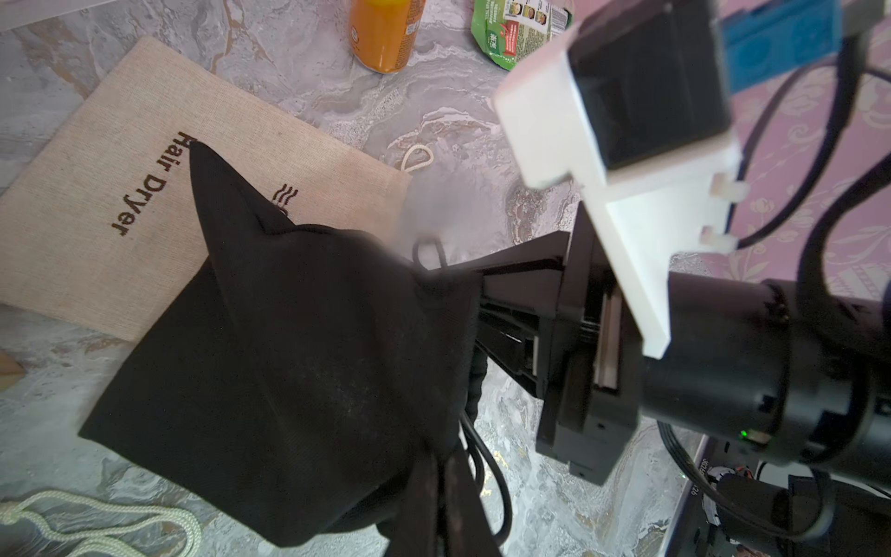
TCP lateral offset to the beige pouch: left: 0.24 m
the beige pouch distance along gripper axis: 0.14 m
